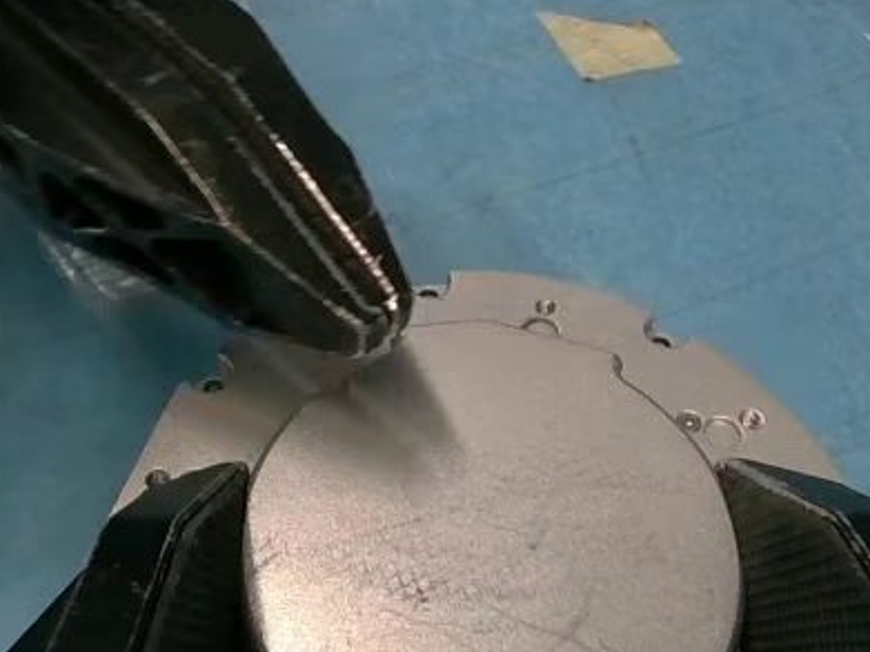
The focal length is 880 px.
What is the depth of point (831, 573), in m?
0.078
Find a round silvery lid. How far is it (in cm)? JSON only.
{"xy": [495, 568], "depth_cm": 9.0}
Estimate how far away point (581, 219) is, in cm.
18.0
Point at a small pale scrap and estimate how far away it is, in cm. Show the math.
Position in the image: (604, 50)
Edges: (559, 45), (676, 55)
Apparent size = √((676 − 559)² + (55 − 45)²) = 117 px
Real size ≈ 2.7 cm
Depth = focal length × real size ÷ apparent size = 880 × 2.7 ÷ 117 = 20.3 cm
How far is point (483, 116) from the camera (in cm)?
19.6
